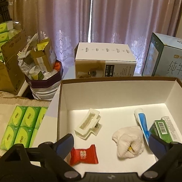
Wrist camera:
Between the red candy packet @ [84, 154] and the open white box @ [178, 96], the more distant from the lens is the open white box.
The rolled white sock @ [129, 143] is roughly 6.5 cm across.
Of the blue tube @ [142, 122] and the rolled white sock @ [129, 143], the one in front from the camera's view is the rolled white sock.
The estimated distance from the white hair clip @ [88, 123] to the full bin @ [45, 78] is 66.1 cm.
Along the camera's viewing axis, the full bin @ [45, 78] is 84.3 cm out.
